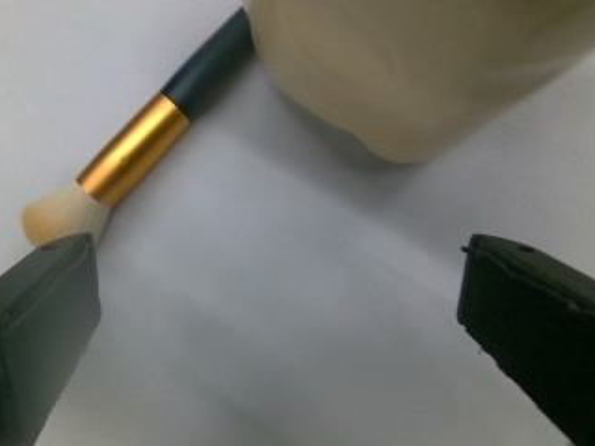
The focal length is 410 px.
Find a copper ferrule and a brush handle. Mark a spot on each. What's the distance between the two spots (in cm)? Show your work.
Copper ferrule: at (119, 166), depth ~ 14.9 cm
Brush handle: at (199, 78), depth ~ 15.1 cm
Difference across the image ~ 4.4 cm
Depth difference = 15.1 - 14.9 = 0.2 cm
Distance = sqrt(difference across the image**2 + depth difference**2) = sqrt(4.4**2 + 0.2**2) = 4.4 cm
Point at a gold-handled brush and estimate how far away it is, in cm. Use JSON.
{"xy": [69, 210], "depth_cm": 14.3}
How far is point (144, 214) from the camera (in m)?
0.165
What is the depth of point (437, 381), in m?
0.143
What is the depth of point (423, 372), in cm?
14.4
